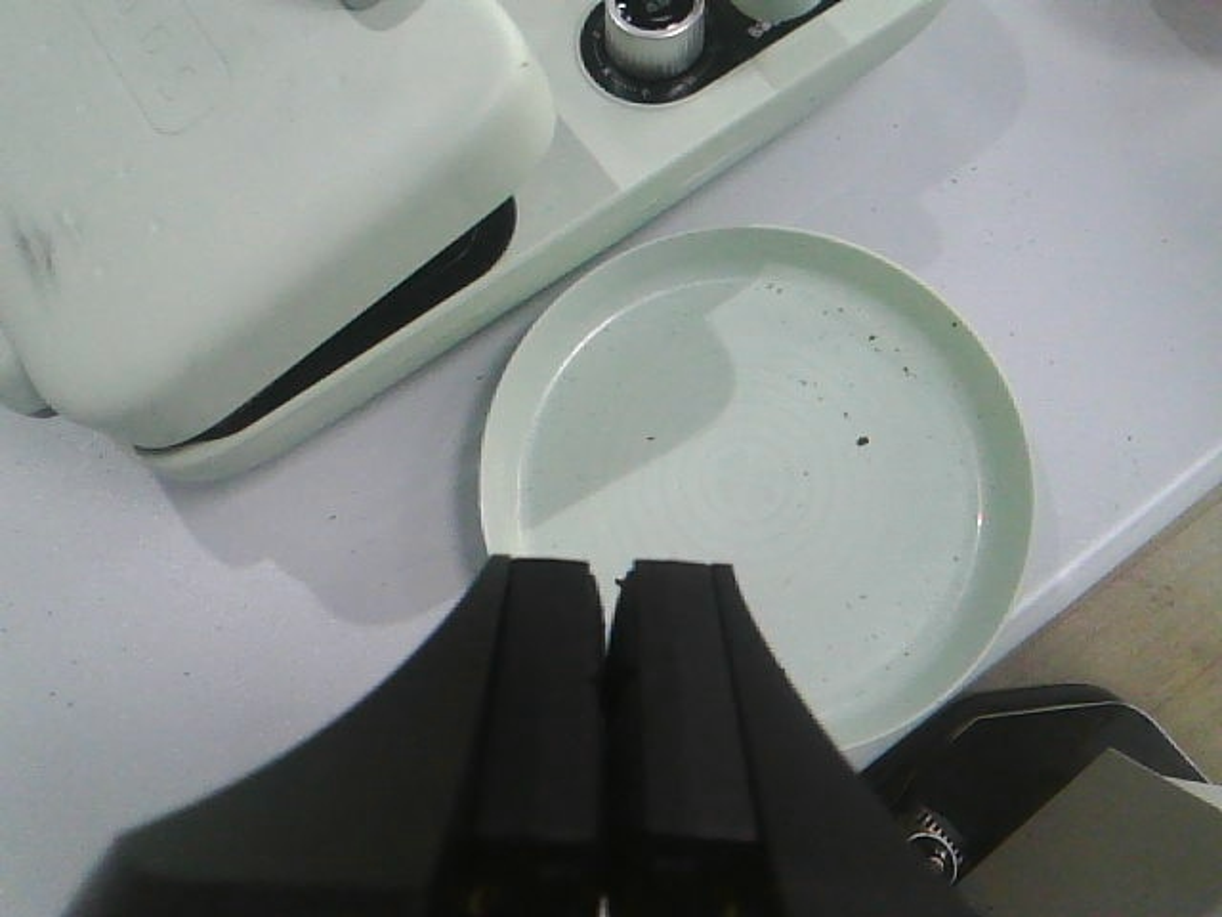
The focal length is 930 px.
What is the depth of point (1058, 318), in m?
0.348
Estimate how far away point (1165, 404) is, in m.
0.335
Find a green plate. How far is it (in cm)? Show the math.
Position in the image: (766, 402)
Endpoints: (537, 321), (1015, 589)
Size in the image = sqrt((1015 - 537)^2 + (589 - 321)^2) = 548 px
Real size: about 18.3 cm
Distance from the camera = focal length * real size / size in the image = 930 * 18.3 / 548 = 31.1 cm
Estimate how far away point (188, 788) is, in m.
0.311
